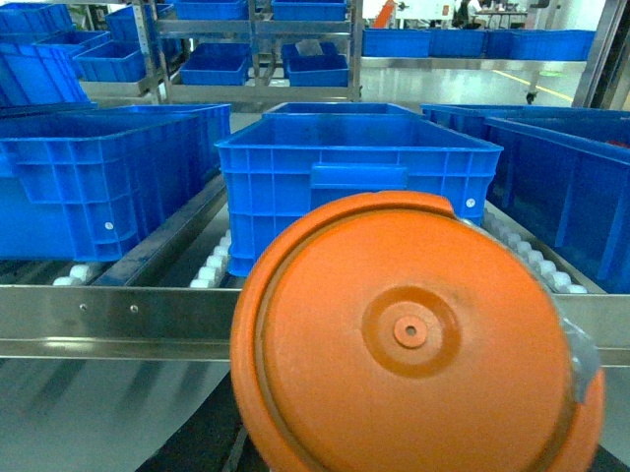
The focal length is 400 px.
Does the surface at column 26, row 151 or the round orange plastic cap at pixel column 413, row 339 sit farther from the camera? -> The surface at column 26, row 151
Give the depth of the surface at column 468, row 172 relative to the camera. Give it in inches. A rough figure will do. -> 17 inches
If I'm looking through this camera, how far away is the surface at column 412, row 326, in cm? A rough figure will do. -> 7 centimetres
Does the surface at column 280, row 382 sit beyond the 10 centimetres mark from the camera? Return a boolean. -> False
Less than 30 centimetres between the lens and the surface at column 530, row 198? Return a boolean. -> False
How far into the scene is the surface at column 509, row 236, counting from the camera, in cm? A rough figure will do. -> 64 centimetres
